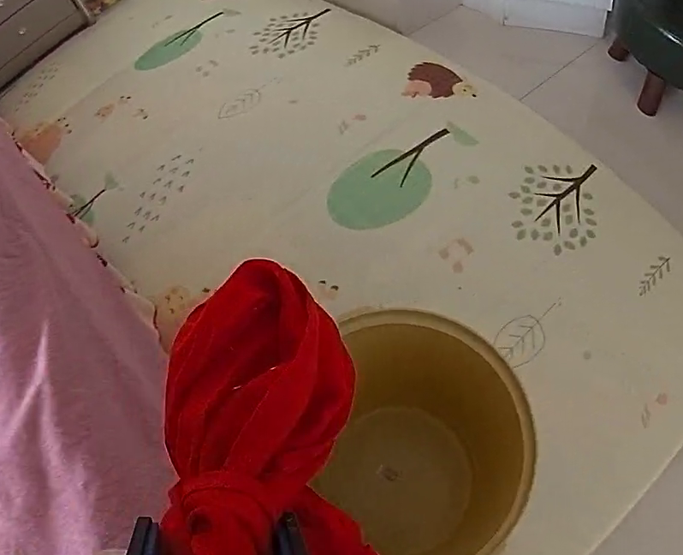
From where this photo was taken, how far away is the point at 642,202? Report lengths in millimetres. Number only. 916
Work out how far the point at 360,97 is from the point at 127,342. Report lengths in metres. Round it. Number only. 0.84
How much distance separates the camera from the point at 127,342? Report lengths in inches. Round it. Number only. 18
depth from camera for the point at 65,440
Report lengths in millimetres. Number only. 262
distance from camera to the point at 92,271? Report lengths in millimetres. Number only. 544
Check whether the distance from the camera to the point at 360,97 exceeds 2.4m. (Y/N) N
